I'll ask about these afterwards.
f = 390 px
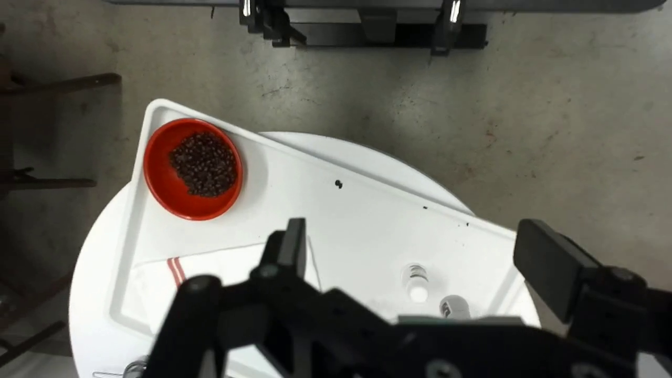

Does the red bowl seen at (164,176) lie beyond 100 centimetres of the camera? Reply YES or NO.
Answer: NO
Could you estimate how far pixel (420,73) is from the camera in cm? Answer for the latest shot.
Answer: Around 128.6 centimetres
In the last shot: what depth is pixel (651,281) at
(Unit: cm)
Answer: Around 133.4 centimetres
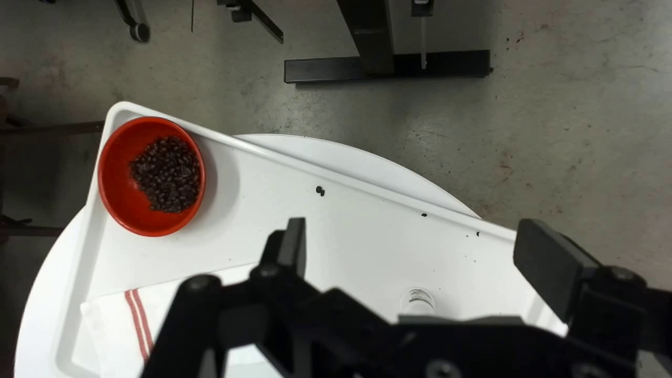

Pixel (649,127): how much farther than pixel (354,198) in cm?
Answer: Around 58.8 centimetres
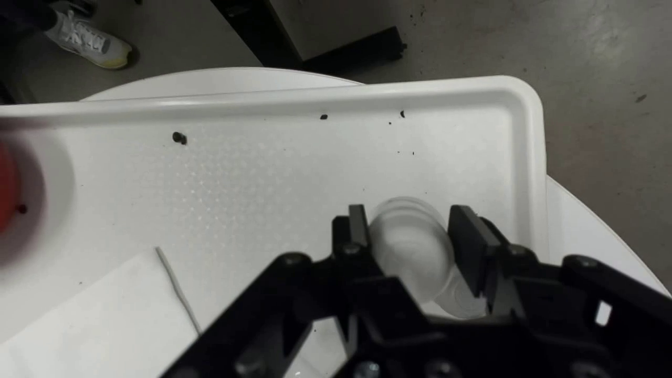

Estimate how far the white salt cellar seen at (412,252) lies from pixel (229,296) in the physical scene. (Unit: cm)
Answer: Around 24.5 centimetres
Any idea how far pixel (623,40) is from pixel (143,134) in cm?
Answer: Around 119.9 centimetres
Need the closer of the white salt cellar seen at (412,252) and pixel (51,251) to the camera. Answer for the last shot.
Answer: The white salt cellar seen at (412,252)
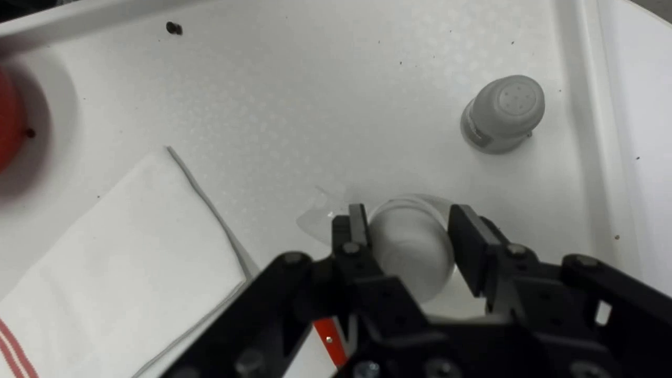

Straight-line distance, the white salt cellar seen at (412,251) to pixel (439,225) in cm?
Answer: Around 2.0 centimetres
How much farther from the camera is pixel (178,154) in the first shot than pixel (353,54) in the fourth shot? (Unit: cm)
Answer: 34.3 centimetres
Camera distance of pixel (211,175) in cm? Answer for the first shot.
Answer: Around 64.5 centimetres
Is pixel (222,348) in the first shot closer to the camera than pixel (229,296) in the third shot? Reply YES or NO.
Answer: YES
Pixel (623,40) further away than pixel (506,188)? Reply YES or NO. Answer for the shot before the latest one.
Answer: YES
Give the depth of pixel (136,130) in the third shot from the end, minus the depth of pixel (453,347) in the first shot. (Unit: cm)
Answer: 45.7 centimetres
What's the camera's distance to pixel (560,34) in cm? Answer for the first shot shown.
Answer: Around 119.4 centimetres
